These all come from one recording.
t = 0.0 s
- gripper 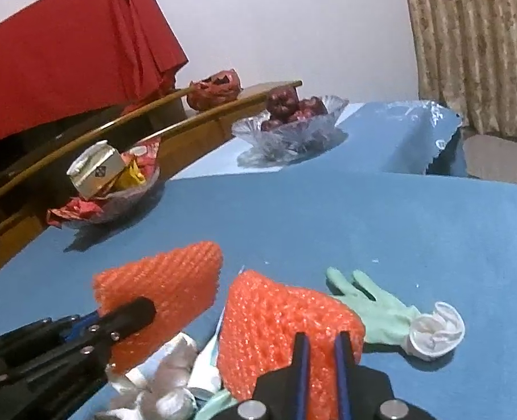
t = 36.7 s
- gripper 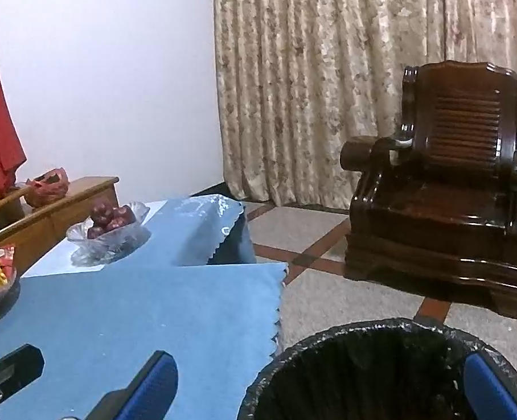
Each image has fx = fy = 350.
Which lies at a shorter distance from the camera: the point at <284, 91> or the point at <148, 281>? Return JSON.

{"answer": "point at <148, 281>"}

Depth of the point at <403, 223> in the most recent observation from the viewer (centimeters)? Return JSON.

{"answer_cm": 128.0}

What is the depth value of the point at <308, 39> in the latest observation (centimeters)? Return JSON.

{"answer_cm": 215.5}

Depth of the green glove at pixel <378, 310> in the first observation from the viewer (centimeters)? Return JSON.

{"answer_cm": 25.0}

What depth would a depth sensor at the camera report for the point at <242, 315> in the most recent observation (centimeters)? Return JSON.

{"answer_cm": 58.1}

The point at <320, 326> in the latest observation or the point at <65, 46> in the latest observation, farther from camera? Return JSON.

{"answer": "point at <65, 46> in the latest observation"}

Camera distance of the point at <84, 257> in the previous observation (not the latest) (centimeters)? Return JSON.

{"answer_cm": 65.3}

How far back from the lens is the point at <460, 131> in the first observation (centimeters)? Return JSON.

{"answer_cm": 89.7}

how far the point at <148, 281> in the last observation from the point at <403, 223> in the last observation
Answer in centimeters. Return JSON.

{"answer_cm": 98.2}

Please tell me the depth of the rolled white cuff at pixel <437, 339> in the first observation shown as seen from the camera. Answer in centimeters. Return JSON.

{"answer_cm": 20.8}

